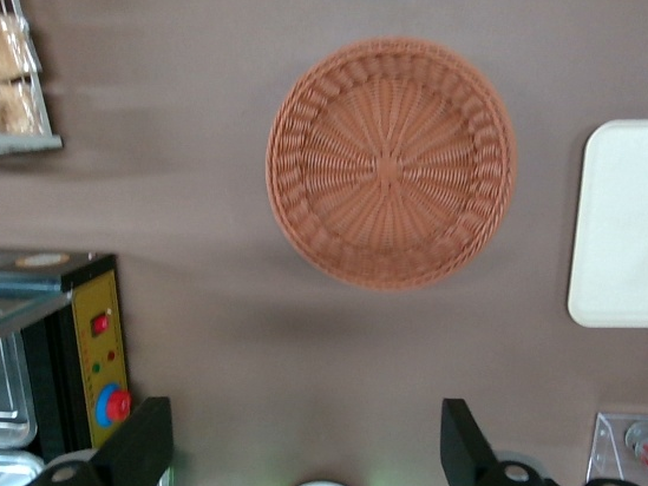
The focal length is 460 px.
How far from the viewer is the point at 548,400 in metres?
0.633

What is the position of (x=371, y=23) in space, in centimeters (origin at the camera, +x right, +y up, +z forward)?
(5.7, 26.4, 55.6)

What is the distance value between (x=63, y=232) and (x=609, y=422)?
827 millimetres

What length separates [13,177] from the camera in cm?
65.6

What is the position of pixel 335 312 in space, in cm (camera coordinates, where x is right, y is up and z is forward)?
(1.7, -9.7, 64.2)

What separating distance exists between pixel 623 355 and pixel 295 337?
45.8 cm

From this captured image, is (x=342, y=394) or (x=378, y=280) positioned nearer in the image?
(x=378, y=280)

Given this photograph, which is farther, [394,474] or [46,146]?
[394,474]

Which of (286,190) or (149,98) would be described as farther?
(149,98)

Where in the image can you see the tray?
(636,229)

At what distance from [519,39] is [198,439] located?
2.364 ft

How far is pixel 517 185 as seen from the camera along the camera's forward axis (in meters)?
0.574

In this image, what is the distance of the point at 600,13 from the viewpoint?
20.57 inches

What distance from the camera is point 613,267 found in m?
0.581

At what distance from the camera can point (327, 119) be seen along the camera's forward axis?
22.63 inches

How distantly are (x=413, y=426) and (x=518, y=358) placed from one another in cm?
18.4

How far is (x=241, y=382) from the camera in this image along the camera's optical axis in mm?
686

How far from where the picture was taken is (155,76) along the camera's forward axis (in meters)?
0.602
